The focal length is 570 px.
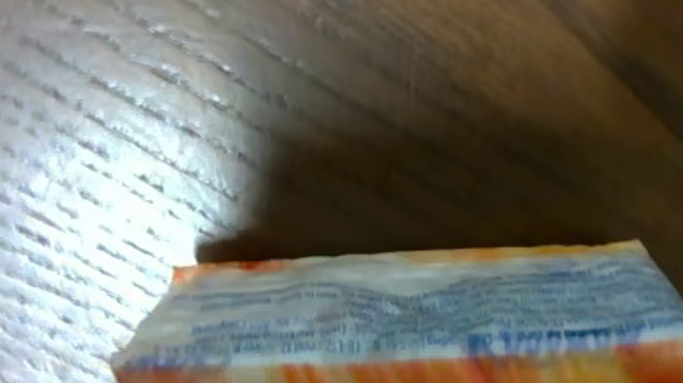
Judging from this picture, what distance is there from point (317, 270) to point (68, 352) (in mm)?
49

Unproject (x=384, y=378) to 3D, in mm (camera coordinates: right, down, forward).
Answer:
(5, 22, 66)

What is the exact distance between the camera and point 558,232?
0.091 meters

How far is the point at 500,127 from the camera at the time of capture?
0.282 feet

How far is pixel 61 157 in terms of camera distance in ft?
0.303

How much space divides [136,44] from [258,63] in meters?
0.018

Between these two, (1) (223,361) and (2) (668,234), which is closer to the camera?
(1) (223,361)

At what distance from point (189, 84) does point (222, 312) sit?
0.112 ft

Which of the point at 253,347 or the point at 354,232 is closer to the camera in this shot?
the point at 253,347

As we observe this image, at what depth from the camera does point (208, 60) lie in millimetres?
86

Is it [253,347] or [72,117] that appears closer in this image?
[253,347]

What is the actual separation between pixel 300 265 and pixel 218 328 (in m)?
0.019

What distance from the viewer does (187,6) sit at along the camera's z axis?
3.30 inches

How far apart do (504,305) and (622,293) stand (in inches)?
0.62

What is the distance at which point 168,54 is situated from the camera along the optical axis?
86 mm

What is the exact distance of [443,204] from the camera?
0.091 m

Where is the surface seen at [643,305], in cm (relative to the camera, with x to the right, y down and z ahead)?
(3.8, 1.4, 6.7)

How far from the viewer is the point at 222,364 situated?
68 millimetres

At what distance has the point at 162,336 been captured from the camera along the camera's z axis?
2.93 inches

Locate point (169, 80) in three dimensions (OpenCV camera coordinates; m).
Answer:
(-0.025, -0.017, 0.087)

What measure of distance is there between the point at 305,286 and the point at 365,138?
0.024 m
